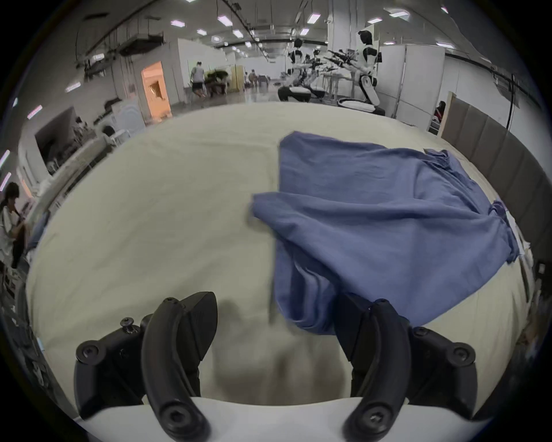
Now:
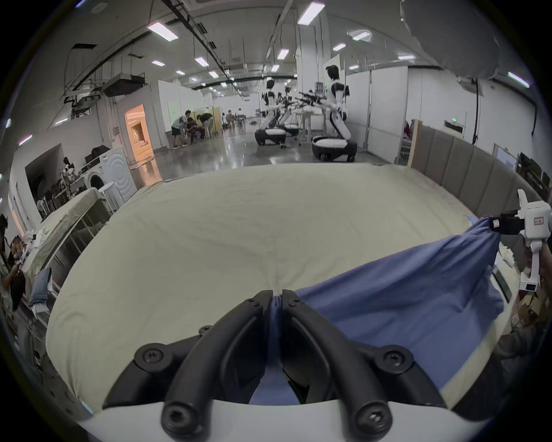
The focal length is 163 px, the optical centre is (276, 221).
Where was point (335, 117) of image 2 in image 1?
[365, 80]
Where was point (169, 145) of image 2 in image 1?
[187, 100]
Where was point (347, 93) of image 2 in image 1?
[379, 60]
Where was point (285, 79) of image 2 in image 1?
[314, 44]
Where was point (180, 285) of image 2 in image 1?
[156, 182]
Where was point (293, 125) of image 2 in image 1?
[319, 88]
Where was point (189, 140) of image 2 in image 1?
[208, 95]
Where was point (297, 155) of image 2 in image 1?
hidden
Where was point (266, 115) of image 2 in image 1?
[291, 73]
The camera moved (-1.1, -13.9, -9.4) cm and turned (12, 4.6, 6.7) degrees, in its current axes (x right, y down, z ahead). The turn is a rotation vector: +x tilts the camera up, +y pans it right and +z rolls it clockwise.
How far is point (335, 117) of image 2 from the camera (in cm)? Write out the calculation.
Match in image 1: (365, 80)
Lens distortion: too large to triangulate
Estimated depth ~ 205.1 cm
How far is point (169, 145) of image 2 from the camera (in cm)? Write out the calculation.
Match in image 1: (187, 100)
Lens distortion: too large to triangulate
Estimated depth ~ 531.7 cm
